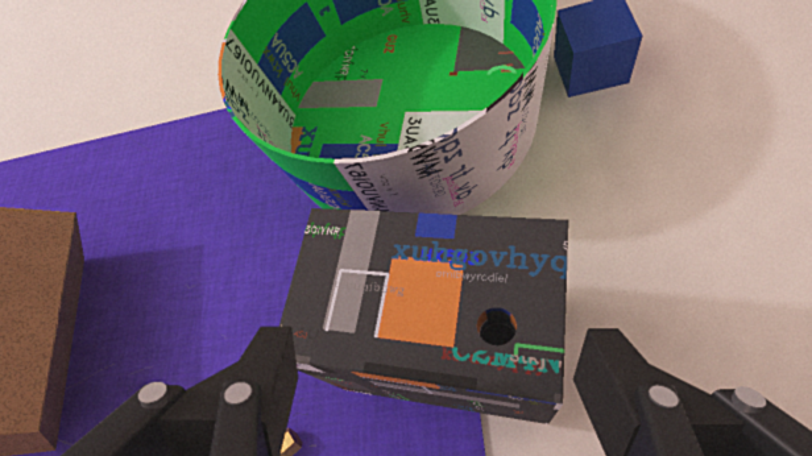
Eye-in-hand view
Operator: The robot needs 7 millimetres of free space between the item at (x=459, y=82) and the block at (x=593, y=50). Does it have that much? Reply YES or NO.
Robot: YES
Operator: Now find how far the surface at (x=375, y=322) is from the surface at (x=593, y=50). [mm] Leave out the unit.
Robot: 159
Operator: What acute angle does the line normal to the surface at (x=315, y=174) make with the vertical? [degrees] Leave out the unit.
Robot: 86
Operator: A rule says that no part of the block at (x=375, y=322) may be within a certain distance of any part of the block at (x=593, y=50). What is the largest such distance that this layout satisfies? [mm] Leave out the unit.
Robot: 103
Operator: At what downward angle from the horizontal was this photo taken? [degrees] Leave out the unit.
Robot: 61
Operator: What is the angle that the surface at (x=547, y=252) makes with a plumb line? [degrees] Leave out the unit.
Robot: 90
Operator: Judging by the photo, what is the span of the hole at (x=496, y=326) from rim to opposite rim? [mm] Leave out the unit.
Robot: 10
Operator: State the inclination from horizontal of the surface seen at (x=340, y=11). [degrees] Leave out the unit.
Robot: 86
